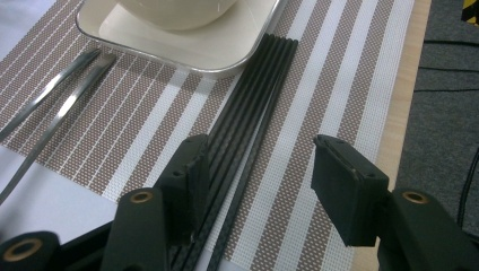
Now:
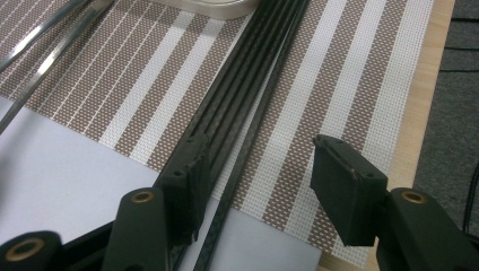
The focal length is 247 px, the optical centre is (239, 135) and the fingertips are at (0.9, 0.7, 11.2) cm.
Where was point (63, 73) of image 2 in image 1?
[69, 128]
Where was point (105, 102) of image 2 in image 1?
[108, 156]
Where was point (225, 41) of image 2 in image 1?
[216, 99]
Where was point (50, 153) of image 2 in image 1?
[56, 206]
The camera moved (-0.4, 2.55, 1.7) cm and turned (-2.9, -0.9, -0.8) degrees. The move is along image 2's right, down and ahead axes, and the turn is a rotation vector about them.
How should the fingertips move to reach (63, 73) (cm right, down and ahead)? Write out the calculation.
Same point in image 1: (69, 128)
Lens distortion: small
With the camera's turn undone = (69, 128) rotated by (2.9, 0.9, 0.8) degrees = (74, 113)
Parallax in y = 113 - 73 = 40 px
Pixels from centre = 113 - 135 = -22 px
Depth = (focal length · move down - pixels from centre · move ahead) / parallax = (247 · 2.55 - (-22) · 1.7) / 40 = (629.85 - (-37.4)) / 40 = 667.25 / 40 = 16.7 cm
Right of the camera = (x - centre x) · depth / focal length = (63 - 239) · 16.7 / 247 = -11.9 cm
Down from the camera = (y - centre y) · depth / focal length = (73 - 135) · 16.7 / 247 = -4.2 cm
Offset = (right, down, depth) - fingertips = (-11.9, -4.2, 16.7) - (0.9, 0.7, 11.2) = (-12.8, -4.9, 5.5) cm
Between the fingers? no
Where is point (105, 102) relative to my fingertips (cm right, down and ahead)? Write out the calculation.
Same point in image 1: (108, 156)
Lens distortion: small
With the camera's turn undone = (108, 156) rotated by (2.9, 0.9, 0.8) degrees = (113, 142)
Parallax in y = 142 - 102 = 40 px
Pixels from centre = 142 - 135 = 7 px
Depth = (focal length · move down - pixels from centre · move ahead) / parallax = (247 · 2.55 - 7 · 1.7) / 40 = (629.85 - 11.9) / 40 = 617.95 / 40 = 15.4 cm
Right of the camera = (x - centre x) · depth / focal length = (105 - 239) · 15.4 / 247 = -8.4 cm
Down from the camera = (y - centre y) · depth / focal length = (102 - 135) · 15.4 / 247 = -2.1 cm
Offset = (right, down, depth) - fingertips = (-8.4, -2.1, 15.4) - (0.9, 0.7, 11.2) = (-9.3, -2.8, 4.2) cm
Between the fingers? no
